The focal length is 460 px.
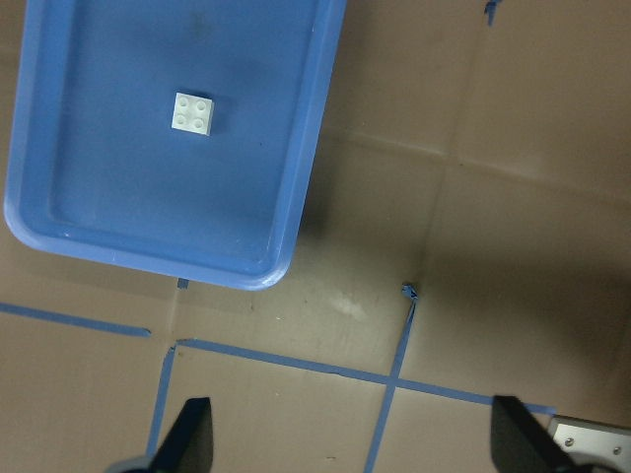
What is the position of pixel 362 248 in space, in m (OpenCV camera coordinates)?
(0.046, 0.011, 0.472)

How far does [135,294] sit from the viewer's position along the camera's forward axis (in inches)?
18.34

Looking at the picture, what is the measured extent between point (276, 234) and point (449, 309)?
0.202 m

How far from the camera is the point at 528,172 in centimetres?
47.0

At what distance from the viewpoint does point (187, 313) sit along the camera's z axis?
1.550 ft

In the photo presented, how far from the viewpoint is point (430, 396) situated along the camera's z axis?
1.655 feet

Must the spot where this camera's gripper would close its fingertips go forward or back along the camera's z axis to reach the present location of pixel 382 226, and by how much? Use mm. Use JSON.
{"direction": "forward", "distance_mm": 309}

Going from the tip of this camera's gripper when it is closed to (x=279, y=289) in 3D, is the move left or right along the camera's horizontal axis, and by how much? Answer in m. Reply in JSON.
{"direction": "left", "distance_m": 0.052}

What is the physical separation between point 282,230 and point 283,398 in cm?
19.0

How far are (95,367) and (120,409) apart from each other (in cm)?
5.4

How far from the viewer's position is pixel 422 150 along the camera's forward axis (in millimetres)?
459

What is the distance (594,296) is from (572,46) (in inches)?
10.29

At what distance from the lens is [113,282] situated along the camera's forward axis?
0.462 m

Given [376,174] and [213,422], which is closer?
[376,174]

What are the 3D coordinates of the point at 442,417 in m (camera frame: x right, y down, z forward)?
(0.138, 0.200, 0.509)

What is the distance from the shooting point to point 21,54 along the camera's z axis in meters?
0.391

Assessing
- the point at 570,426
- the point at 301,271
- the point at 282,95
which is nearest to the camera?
the point at 282,95

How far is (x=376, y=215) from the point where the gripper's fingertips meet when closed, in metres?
0.321

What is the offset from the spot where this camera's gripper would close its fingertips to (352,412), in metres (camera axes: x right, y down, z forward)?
(0.025, 0.134, 0.342)

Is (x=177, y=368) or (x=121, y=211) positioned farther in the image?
(x=177, y=368)

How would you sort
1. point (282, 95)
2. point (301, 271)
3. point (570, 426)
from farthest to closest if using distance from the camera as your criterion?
point (570, 426)
point (301, 271)
point (282, 95)

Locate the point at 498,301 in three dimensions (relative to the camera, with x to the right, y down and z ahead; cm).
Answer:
(19.4, 6.7, 49.1)

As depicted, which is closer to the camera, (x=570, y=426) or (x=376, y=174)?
(x=376, y=174)

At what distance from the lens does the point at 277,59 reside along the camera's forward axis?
0.435m

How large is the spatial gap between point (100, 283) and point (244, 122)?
217 millimetres

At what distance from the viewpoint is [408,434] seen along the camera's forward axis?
20.10 inches

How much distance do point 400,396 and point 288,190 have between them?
25.8cm
